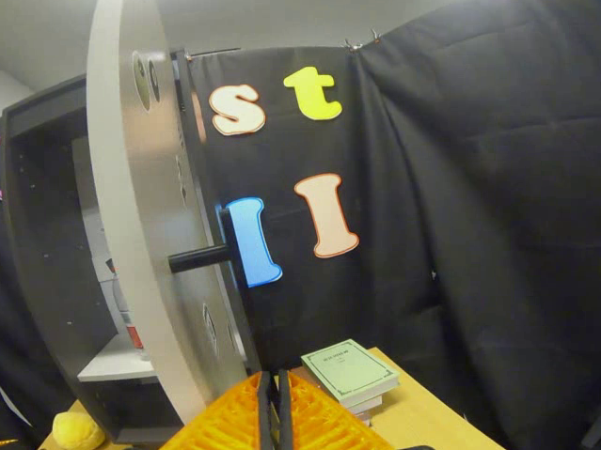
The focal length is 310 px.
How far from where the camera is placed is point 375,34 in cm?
98.2

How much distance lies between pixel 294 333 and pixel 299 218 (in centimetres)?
42.7

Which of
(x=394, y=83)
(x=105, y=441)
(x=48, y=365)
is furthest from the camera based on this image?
(x=394, y=83)

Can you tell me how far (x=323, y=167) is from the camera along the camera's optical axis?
1.003 meters

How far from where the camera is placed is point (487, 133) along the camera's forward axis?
724mm

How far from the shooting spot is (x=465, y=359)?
0.830 meters

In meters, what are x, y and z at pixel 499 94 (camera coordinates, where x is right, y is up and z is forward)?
(0.585, 0.441, 0.653)

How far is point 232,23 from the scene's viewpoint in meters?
0.972

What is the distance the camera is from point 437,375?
93.6 cm

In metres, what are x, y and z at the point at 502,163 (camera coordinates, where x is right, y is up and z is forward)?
(0.582, 0.211, 0.707)

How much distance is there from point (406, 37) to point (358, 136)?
503 millimetres

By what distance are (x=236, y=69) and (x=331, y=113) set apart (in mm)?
391

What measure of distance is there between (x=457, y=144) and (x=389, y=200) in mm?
334

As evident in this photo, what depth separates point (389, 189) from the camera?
1.027m

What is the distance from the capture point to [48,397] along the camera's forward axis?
0.593 metres

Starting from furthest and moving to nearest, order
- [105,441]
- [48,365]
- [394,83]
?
[394,83] → [48,365] → [105,441]

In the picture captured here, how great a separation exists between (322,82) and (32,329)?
142.1 centimetres

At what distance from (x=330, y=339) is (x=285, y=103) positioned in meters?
0.948

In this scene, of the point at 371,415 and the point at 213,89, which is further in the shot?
the point at 213,89

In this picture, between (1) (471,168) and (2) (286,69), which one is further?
(2) (286,69)

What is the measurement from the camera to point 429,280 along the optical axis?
98.2 cm

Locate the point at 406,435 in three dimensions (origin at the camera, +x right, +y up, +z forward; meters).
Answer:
(0.264, -0.535, 0.498)

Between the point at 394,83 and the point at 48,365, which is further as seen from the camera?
the point at 394,83
